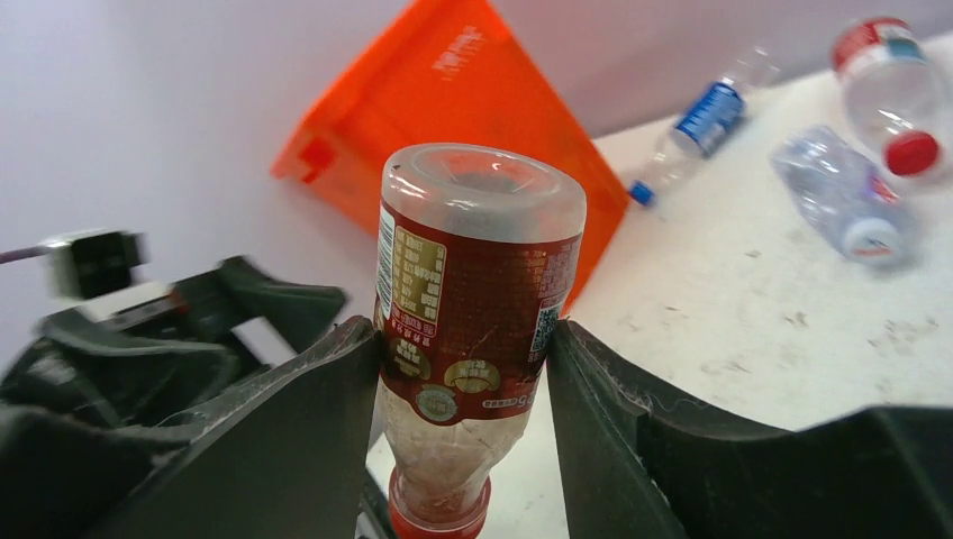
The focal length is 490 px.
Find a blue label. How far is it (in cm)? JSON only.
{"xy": [709, 120], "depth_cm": 59.8}
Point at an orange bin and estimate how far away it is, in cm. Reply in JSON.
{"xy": [445, 83], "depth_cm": 52.1}
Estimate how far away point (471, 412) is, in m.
0.141
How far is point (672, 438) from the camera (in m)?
0.062
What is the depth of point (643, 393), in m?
0.087
